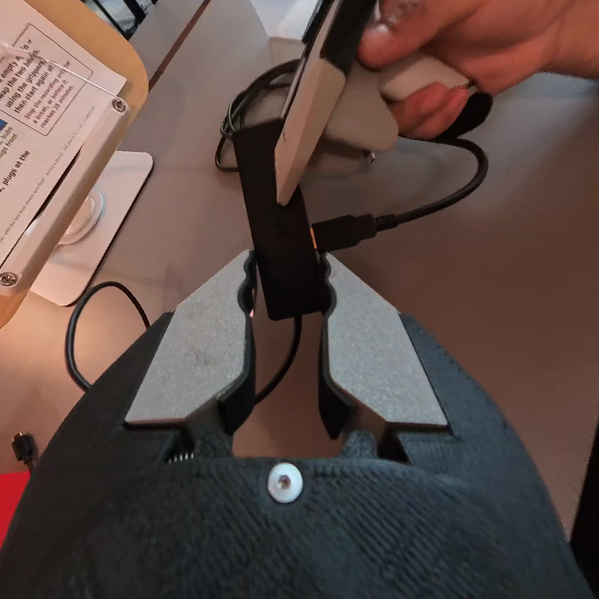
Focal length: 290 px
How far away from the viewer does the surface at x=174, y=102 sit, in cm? 39.8 centimetres or so.
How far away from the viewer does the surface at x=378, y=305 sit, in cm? 9.9 centimetres or so.
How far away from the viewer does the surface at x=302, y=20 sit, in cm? 31.7 centimetres or so.
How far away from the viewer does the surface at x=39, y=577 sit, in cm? 4.1 centimetres or so.
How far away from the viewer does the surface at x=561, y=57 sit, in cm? 16.4 centimetres or so.
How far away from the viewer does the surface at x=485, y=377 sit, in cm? 18.7 centimetres or so.
